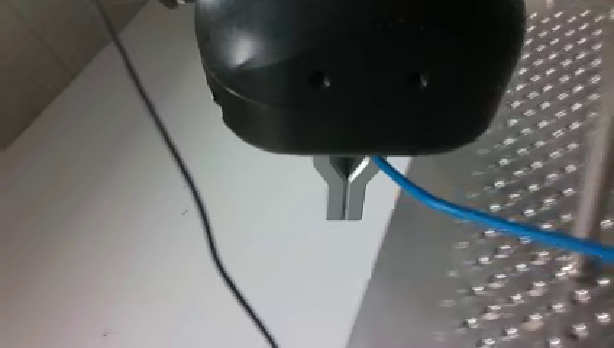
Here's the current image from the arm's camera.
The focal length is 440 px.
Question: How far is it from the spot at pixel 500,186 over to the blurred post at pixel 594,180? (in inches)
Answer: It comes to 4.2 in.

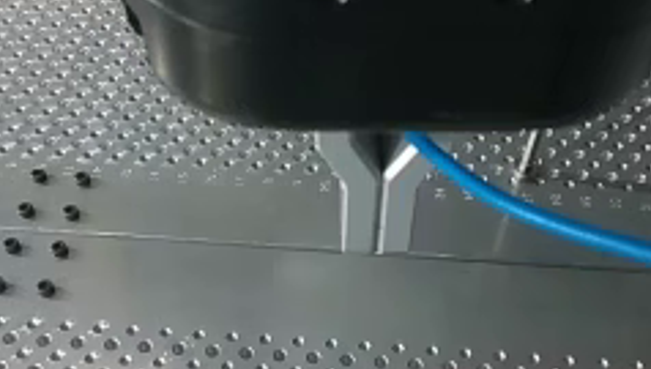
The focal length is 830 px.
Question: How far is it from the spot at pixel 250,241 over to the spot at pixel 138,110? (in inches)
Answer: It comes to 5.9 in.

